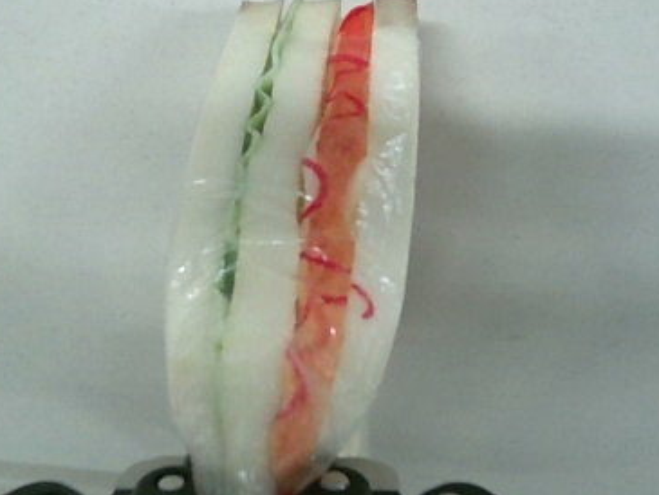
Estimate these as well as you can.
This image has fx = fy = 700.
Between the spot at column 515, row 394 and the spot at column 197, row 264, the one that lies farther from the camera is the spot at column 515, row 394.
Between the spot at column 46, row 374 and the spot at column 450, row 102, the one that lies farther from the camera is the spot at column 46, row 374.
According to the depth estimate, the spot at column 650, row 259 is 23.4 centimetres from the camera.
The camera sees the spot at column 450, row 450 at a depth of 26.3 centimetres.
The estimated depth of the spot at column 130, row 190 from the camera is 23.3 centimetres.
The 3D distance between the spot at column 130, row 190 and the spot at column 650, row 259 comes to 17.5 centimetres.
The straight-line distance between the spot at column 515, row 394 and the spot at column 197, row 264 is 16.1 centimetres.
